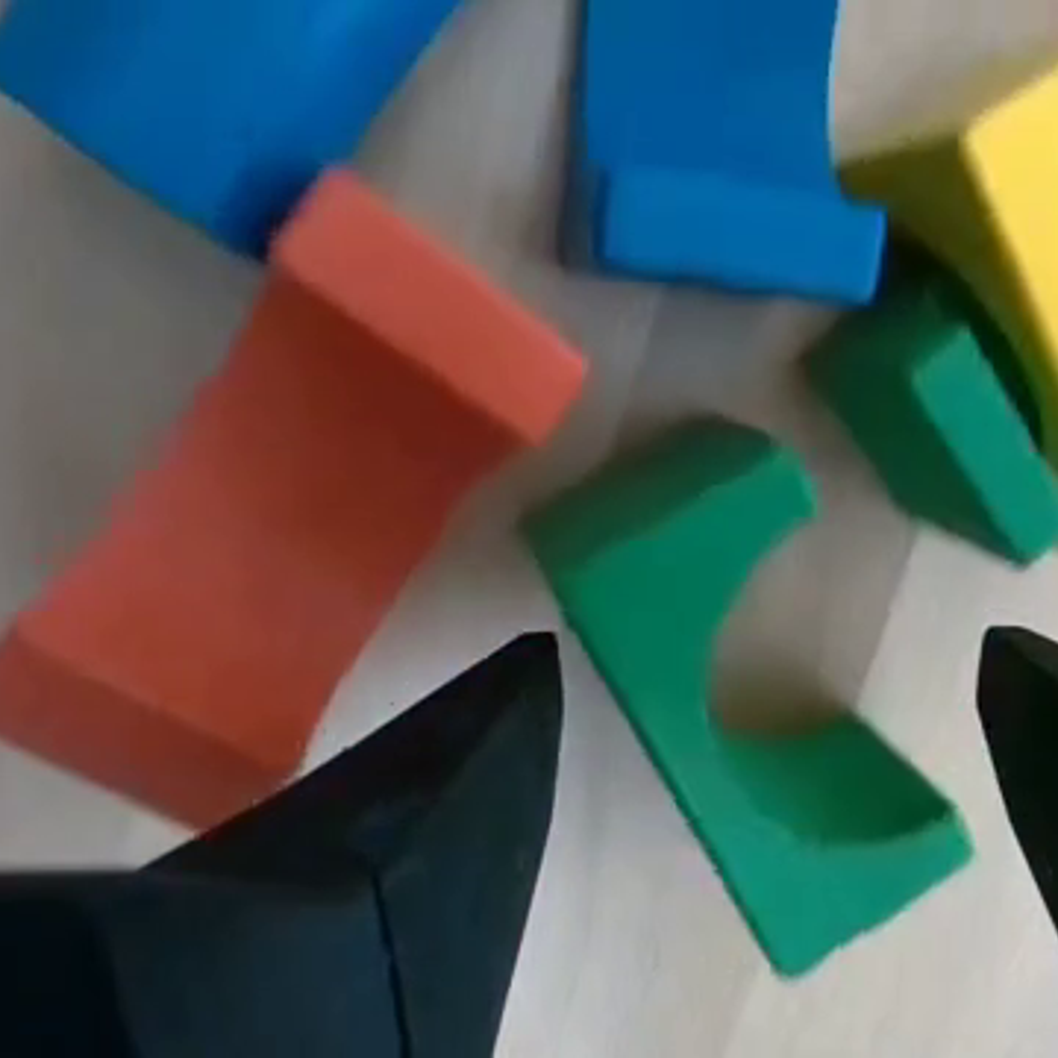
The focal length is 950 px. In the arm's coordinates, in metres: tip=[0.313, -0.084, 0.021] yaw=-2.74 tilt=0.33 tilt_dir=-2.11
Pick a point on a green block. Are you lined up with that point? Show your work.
Green block: pixel (830, 833)
Going straight down, the gripper lands at: (693, 633)
Offset right in the image ~ 0.011 m
Offset up in the image ~ -0.019 m
Image right, in the arm's axes = (cos(yaw), sin(yaw)) = (cos(-2.74), sin(-2.74)) = (-0.920, -0.391)
Image up, in the arm's axes = (-sin(yaw), cos(yaw)) = (0.391, -0.920)
Move = offset right * image right + offset up * image up = 0.011 * (-0.920, -0.391) + (-0.019) * (0.391, -0.920) = (-0.018, 0.013) m
New position = tip + move = (0.313, -0.084) + (-0.018, 0.013) = (0.295, -0.071) m
Length of the move = sqrt((-0.018)**2 + 0.013**2) = 0.022 m
Lined up (within 0.02 m)? 0.022 >= 0.02, so no
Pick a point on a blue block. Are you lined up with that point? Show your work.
Blue block: pixel (706, 204)
Going straight down, the gripper lands at: (693, 633)
Offset right in the image ~ -0.009 m
Offset up in the image ~ 0.053 m
Image right, in the arm's axes = (cos(yaw), sin(yaw)) = (cos(-2.74), sin(-2.74)) = (-0.920, -0.391)
Image up, in the arm's axes = (-sin(yaw), cos(yaw)) = (0.391, -0.920)
Move = offset right * image right + offset up * image up = -0.009 * (-0.920, -0.391) + 0.053 * (0.391, -0.920) = (0.029, -0.045) m
New position = tip + move = (0.313, -0.084) + (0.029, -0.045) = (0.342, -0.129) m
Length of the move = sqrt(0.029**2 + (-0.045)**2) = 0.054 m
Lined up (within 0.02 m)? 0.054 >= 0.02, so no
